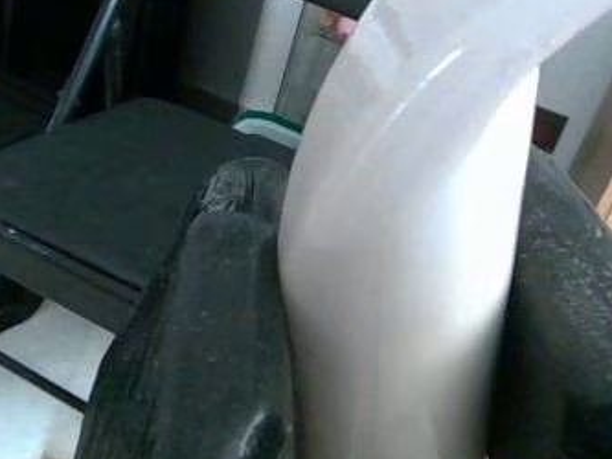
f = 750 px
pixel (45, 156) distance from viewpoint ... 28 in
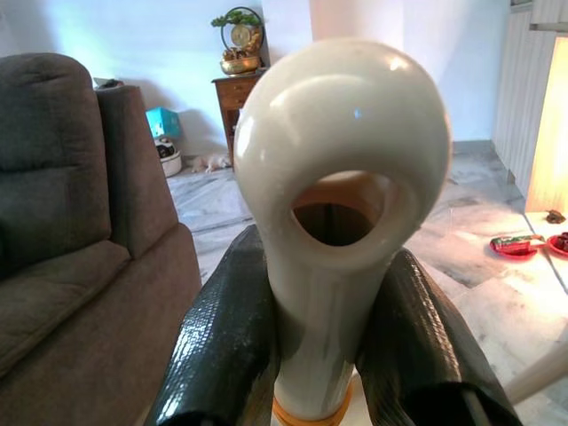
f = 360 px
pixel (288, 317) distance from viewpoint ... 3 in
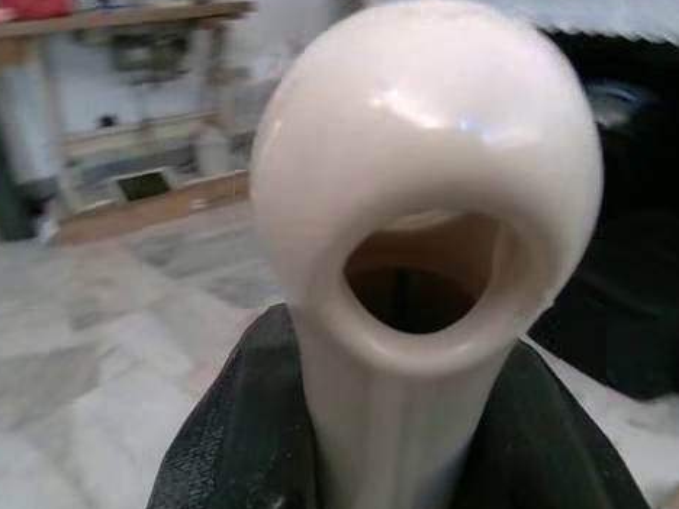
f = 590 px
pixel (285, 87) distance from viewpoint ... 3 in
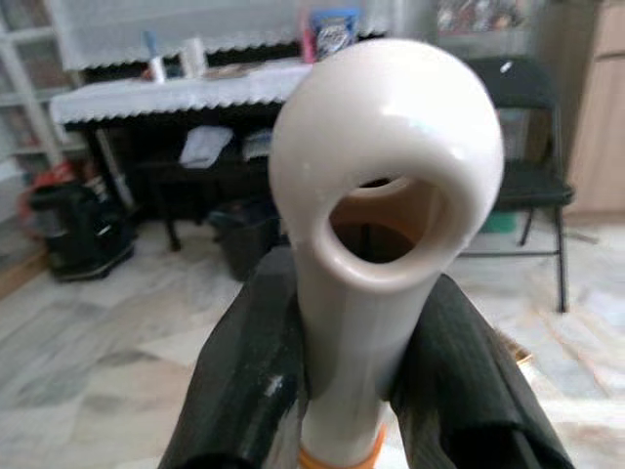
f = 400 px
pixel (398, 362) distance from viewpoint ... 3 in
